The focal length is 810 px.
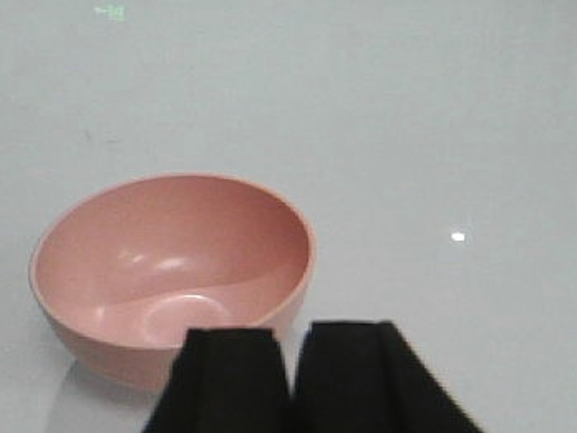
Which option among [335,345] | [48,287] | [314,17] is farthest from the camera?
[314,17]

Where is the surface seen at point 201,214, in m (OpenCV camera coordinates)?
(-0.047, -0.001, 0.444)

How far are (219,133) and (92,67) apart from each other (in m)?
0.164

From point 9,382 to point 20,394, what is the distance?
0.010 m

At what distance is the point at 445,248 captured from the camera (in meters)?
0.487

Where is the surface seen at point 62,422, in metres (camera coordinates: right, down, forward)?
(-0.103, 0.093, 0.378)

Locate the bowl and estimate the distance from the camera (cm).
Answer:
[173, 266], 44.4 cm

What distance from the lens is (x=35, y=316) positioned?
17.15 inches

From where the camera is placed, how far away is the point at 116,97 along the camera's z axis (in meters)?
0.643

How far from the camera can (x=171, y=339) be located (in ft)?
1.356

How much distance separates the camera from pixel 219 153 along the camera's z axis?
1.880 feet

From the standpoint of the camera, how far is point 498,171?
1.823 ft

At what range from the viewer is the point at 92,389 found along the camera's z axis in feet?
1.297

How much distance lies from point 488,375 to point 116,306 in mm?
189

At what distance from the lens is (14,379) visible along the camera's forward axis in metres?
0.399

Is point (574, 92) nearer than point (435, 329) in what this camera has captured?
No

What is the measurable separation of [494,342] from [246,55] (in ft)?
1.246

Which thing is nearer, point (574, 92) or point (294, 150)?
point (294, 150)
